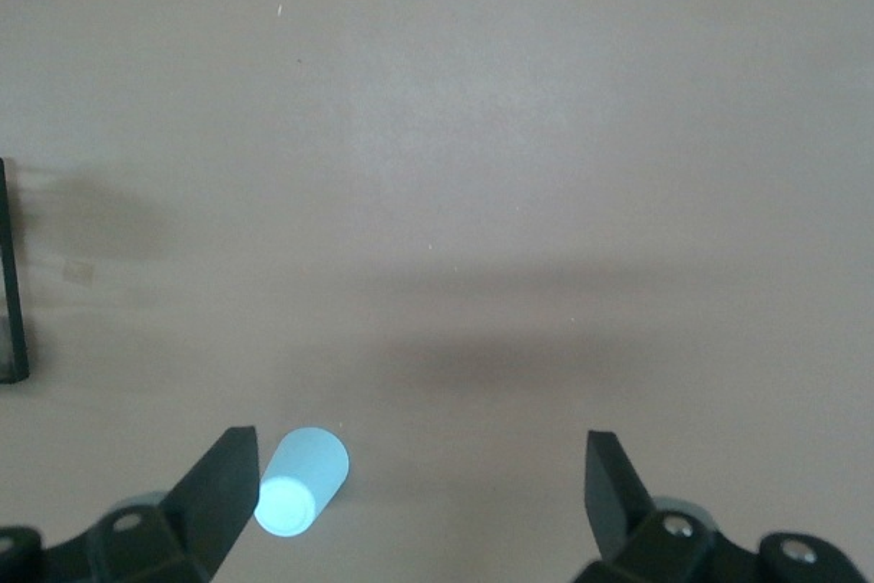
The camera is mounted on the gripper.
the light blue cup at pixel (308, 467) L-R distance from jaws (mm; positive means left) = 127
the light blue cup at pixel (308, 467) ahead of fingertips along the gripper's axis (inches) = 12.6
